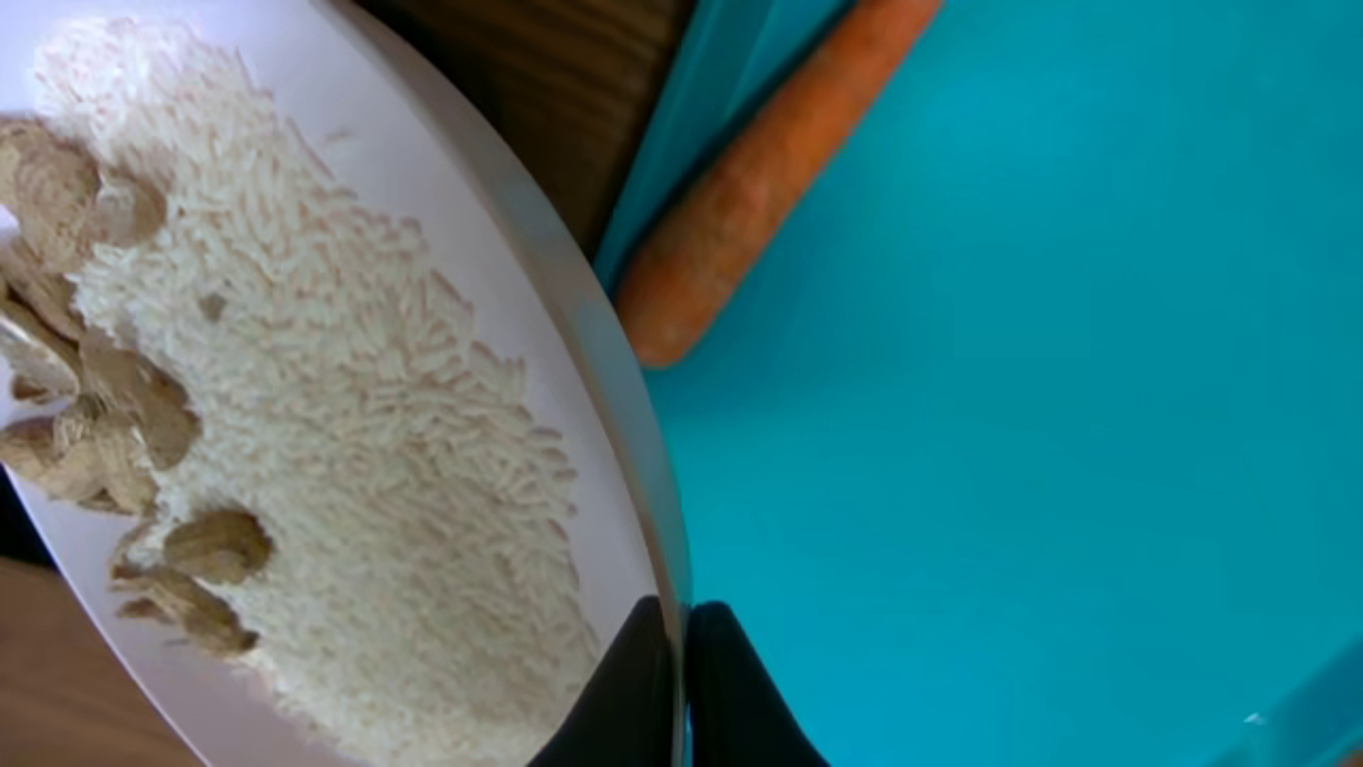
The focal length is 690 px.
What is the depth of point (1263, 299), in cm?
19.1
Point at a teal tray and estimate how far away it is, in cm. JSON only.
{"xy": [1010, 405], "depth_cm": 21.0}
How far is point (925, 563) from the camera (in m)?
0.24
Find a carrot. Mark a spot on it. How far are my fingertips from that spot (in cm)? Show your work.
Where the fingertips would meet: at (676, 630), depth ≈ 9.5 cm
Carrot: at (697, 254), depth ≈ 17.3 cm
Forward = object depth - fingertip depth = 17.3 - 9.5 = 7.8 cm
Right of the fingertips ≈ 0.4 cm
Down from the fingertips ≈ -6.6 cm
Straight-line distance = √(forward² + right² + down²) = √(7.8² + 0.4² + (-6.6)²) = 10.2 cm
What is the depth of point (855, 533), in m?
0.23
